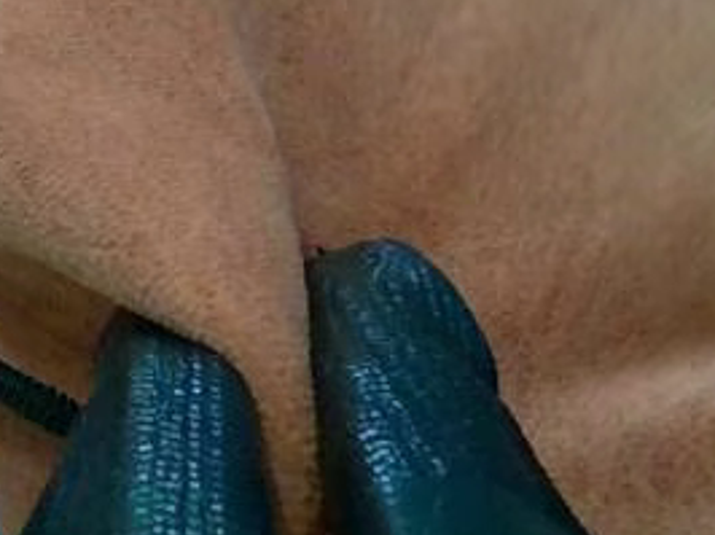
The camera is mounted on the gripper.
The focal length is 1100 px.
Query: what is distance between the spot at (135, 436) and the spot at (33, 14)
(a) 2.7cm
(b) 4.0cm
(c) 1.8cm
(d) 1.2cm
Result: b
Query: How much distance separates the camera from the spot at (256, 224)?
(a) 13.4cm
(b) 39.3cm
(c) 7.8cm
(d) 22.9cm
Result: c
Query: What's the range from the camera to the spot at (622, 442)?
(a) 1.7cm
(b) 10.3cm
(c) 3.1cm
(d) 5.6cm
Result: b
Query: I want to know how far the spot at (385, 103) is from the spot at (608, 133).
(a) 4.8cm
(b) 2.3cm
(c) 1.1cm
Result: b
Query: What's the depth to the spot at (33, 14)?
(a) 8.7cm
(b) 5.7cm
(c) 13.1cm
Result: a
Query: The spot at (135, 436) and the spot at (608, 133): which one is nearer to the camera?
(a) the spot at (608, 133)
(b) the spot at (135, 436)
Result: b
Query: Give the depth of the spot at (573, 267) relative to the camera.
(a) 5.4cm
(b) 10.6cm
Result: b
